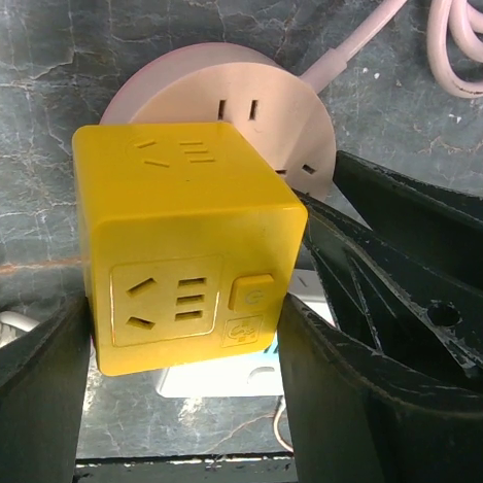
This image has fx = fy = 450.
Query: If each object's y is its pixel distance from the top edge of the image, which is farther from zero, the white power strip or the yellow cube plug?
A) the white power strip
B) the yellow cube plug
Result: A
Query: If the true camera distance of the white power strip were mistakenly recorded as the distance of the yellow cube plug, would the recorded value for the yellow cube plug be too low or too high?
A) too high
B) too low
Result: A
